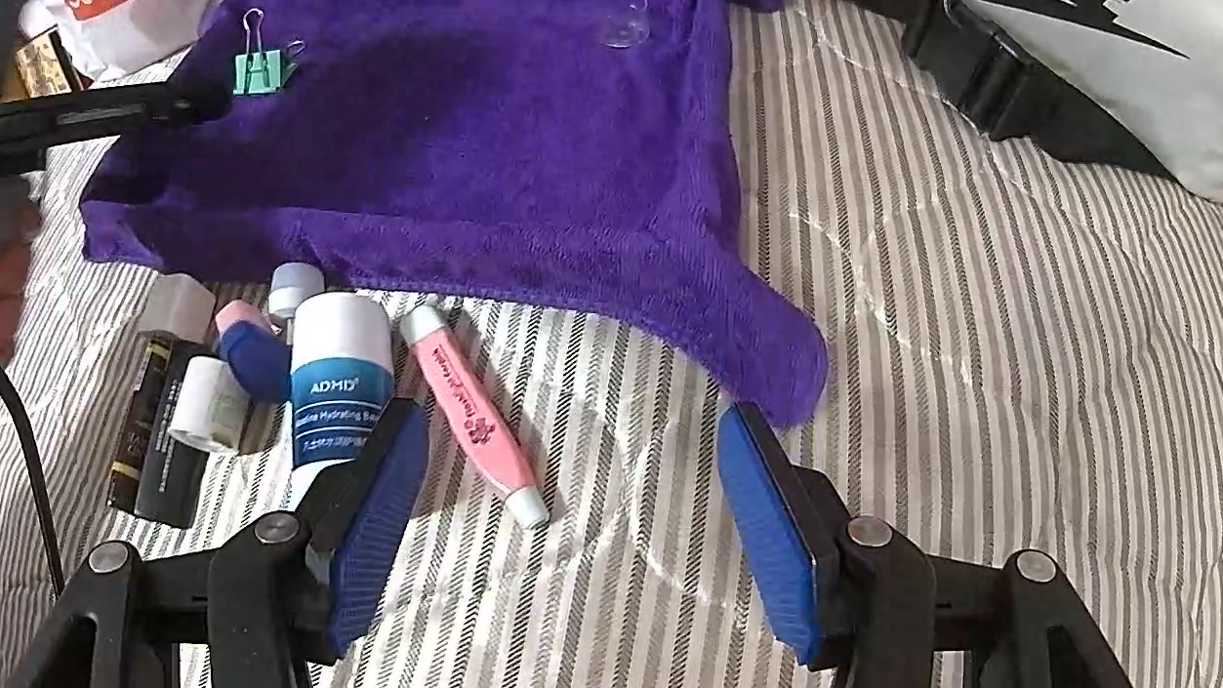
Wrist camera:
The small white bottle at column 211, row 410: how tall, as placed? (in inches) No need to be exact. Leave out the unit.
1
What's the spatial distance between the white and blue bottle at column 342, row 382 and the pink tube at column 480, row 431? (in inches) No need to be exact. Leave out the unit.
2
